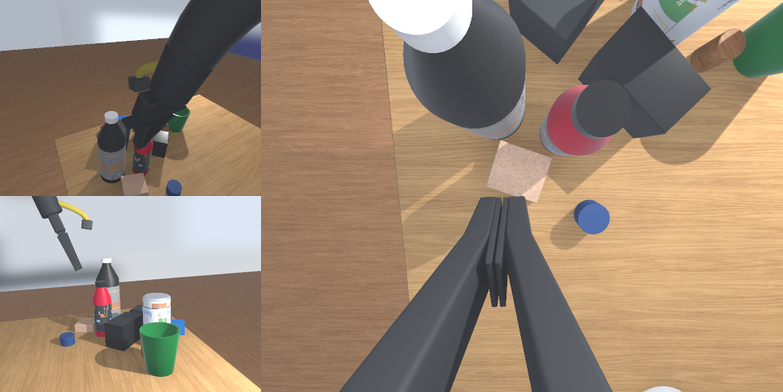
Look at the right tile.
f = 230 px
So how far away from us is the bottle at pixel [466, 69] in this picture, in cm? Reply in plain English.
Along the camera's viewing axis, the bottle at pixel [466, 69] is 9.9 centimeters out.
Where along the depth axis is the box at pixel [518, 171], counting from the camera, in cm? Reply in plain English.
Looking through the camera, the box at pixel [518, 171] is about 25.5 centimeters away.
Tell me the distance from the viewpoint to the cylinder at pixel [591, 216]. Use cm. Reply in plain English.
The estimated depth of the cylinder at pixel [591, 216] from the camera is 26.3 centimeters.
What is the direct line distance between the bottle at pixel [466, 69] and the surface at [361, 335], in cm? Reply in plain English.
The real-world distance between the bottle at pixel [466, 69] and the surface at [361, 335] is approximately 154.0 centimeters.
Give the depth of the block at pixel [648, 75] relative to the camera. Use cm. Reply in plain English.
From where the picture was taken, the block at pixel [648, 75] is about 20.0 centimeters away.
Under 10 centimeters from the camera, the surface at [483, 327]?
No.
